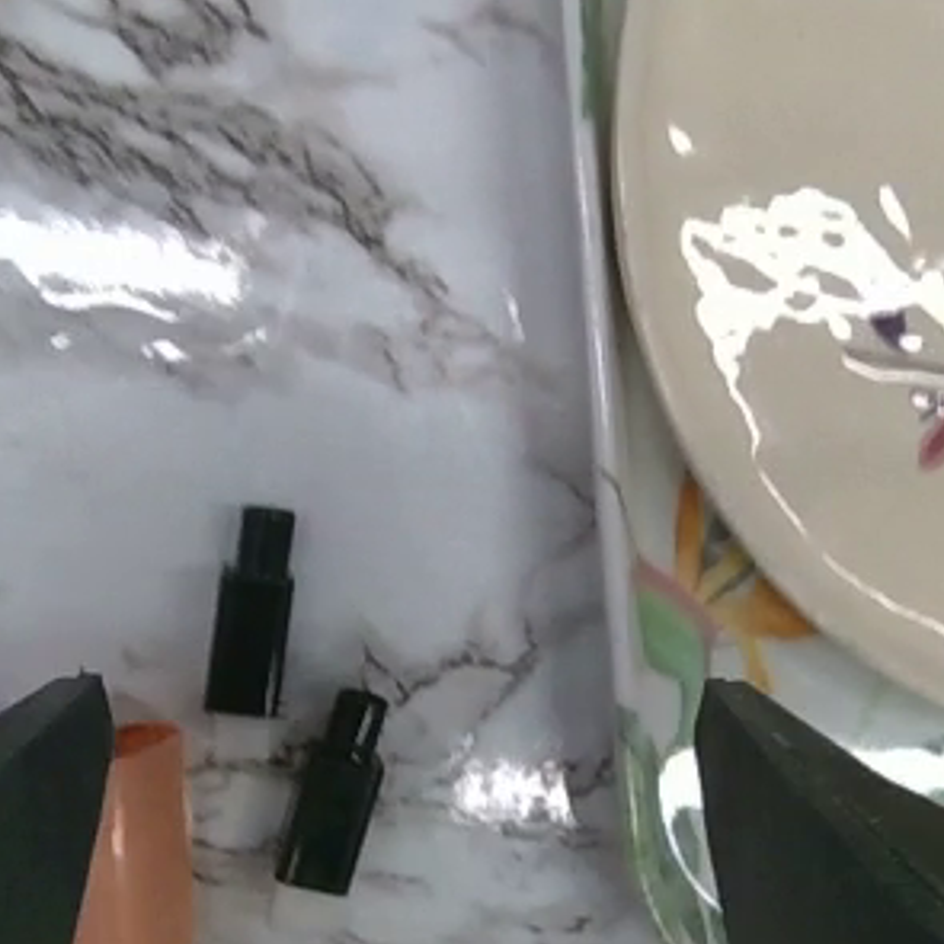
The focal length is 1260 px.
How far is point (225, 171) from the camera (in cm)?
20.1
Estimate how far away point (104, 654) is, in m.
0.21
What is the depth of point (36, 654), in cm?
20.5
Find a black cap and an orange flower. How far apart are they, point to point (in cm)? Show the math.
Black cap: pixel (344, 766), depth ≈ 20.8 cm
Orange flower: pixel (715, 571), depth ≈ 22.1 cm
Difference across the image ≈ 7.2 cm
Depth difference = 22.1 - 20.8 = 1.3 cm
Straight-line distance = √(difference across the image² + depth difference²) = √(7.2² + 1.3²) = 7.3 cm
